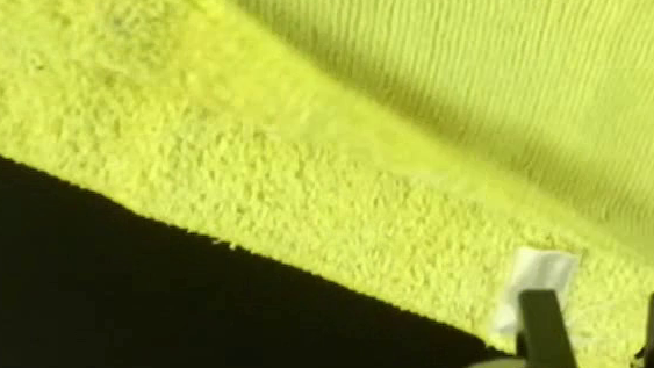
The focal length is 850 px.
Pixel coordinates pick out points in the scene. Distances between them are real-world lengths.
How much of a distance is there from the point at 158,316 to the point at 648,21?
0.440ft

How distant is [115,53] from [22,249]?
0.051 m

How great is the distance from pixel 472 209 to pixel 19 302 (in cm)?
10.9

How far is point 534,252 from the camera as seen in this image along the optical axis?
20.7 centimetres

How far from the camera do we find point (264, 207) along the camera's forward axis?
0.202m

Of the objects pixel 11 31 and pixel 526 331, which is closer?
pixel 526 331

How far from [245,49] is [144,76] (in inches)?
0.91

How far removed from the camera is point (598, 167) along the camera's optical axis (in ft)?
0.664

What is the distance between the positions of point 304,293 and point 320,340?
0.016 meters

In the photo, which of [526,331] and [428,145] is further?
[428,145]

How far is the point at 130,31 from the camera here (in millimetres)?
183

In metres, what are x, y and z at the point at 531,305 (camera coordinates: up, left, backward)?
(-0.023, -0.038, -0.154)

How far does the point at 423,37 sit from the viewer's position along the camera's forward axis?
18.8cm

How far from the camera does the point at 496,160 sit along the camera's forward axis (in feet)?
0.657

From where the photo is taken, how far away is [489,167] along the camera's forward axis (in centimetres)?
19.8

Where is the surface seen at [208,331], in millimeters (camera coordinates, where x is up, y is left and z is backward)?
(-36, 28, -213)

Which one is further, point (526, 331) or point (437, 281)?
point (437, 281)

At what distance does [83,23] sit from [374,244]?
3.14 inches

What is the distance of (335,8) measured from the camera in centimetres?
18.5

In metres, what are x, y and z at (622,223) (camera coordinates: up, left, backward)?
(-0.010, -0.075, -0.209)

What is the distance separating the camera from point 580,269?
8.18 inches
